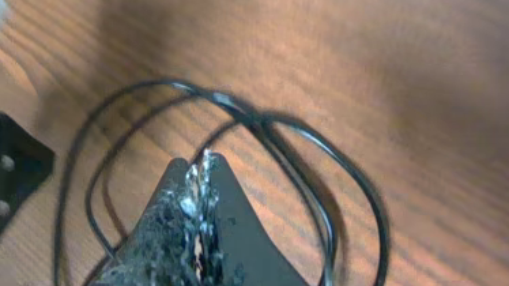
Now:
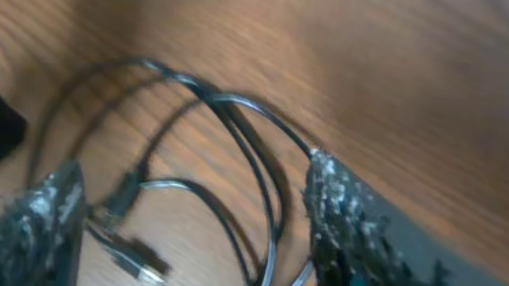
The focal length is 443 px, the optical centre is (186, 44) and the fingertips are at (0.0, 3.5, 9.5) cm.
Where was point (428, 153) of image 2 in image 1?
[493, 171]
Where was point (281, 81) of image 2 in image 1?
[322, 96]
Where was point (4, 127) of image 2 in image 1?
[27, 161]
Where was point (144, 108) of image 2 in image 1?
[177, 130]
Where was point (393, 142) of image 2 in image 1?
[453, 160]
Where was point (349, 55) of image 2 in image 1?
[396, 63]
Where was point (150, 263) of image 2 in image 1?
out of view
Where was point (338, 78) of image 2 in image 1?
[385, 90]
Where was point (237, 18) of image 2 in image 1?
[272, 29]
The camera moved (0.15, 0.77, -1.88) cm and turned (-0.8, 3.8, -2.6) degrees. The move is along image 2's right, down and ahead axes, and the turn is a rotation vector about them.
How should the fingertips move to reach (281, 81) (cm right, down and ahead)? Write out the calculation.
Same point in image 1: (322, 96)
Lens distortion: small
Without the rotation = (322, 96) rotated by (0.8, -3.8, 2.6) degrees = (288, 94)
Disparity in y = 94 − 81 = 13 px
Pixels from centre = 94 − 44 = 50 px
Depth = (focal length × move down − pixels from centre × move ahead) ÷ disparity = (443 × 0.77 − 50 × (-1.88)) ÷ 13 = (341.11 − (-94)) ÷ 13 = 435.11 ÷ 13 = 33.5 cm
Right of the camera = (x − centre x) × depth ÷ focal length = (281 − 186) × 33.5 ÷ 443 = 7.2 cm
Down from the camera = (y − centre y) × depth ÷ focal length = (81 − 44) × 33.5 ÷ 443 = 2.8 cm
From the fingertips = (right, down, depth) − fingertips = (7.2, 2.8, 33.5) − (0.0, 3.5, 9.5) = (7.2, -0.7, 24.0) cm
If I closed now, would that point be between the fingertips? no
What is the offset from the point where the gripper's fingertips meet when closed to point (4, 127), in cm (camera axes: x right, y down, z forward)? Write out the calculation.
Same point in image 1: (27, 161)
Lens distortion: small
Without the rotation = (27, 161) rotated by (0.8, -3.8, 2.6) degrees = (-12, 149)
Disparity in y = 149 − 127 = 22 px
Pixels from centre = 149 − 44 = 105 px
Depth = (focal length × move down − pixels from centre × move ahead) ÷ disparity = (443 × 0.77 − 105 × (-1.88)) ÷ 22 = (341.11 − (-197.4)) ÷ 22 = 538.51 ÷ 22 = 24.5 cm
Right of the camera = (x − centre x) × depth ÷ focal length = (4 − 186) × 24.5 ÷ 443 = -10.1 cm
Down from the camera = (y − centre y) × depth ÷ focal length = (127 − 44) × 24.5 ÷ 443 = 4.6 cm
From the fingertips = (right, down, depth) − fingertips = (-10.1, 4.6, 24.5) − (0.0, 3.5, 9.5) = (-10.1, 1.1, 15.0) cm
If I closed now, would that point be between the fingertips? no
